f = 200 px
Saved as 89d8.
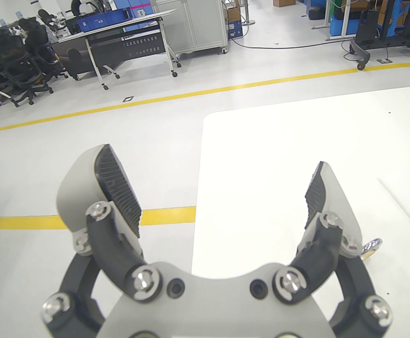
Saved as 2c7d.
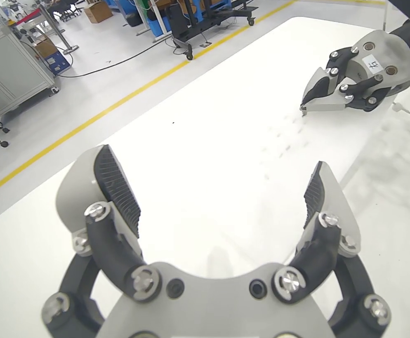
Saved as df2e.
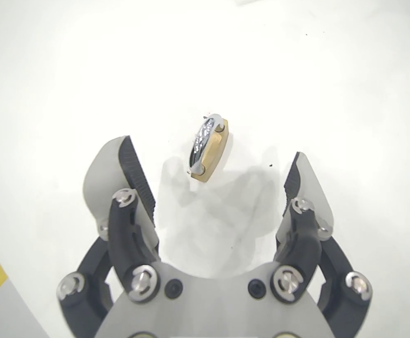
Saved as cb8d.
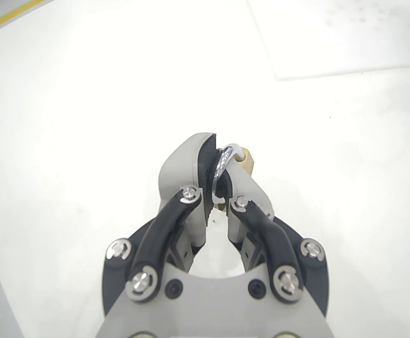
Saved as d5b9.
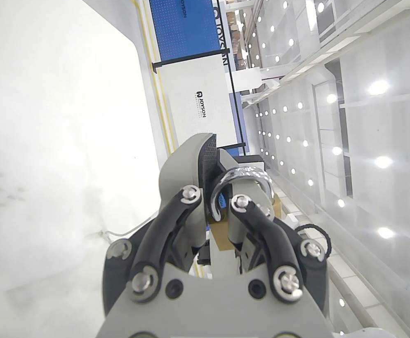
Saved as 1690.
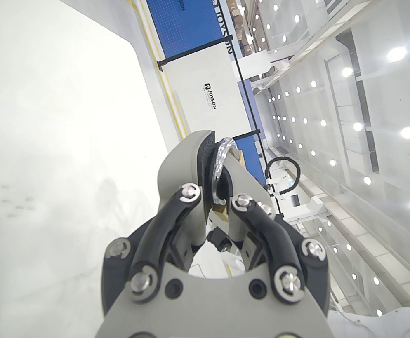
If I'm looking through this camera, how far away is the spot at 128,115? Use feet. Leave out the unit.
1.5
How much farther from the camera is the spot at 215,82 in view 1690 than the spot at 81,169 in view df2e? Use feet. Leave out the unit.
8.8
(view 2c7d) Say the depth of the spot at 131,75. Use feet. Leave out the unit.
7.5
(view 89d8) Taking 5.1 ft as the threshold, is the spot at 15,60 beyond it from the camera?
Yes
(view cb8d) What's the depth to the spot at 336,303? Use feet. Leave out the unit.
0.5
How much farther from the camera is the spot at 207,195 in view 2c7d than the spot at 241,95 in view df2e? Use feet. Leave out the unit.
0.5
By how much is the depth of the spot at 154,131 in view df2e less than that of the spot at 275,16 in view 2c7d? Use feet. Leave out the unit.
6.8
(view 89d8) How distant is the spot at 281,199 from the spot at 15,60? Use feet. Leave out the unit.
15.3
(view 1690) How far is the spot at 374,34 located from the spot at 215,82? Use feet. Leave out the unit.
22.2
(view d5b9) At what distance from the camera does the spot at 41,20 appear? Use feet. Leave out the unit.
0.8
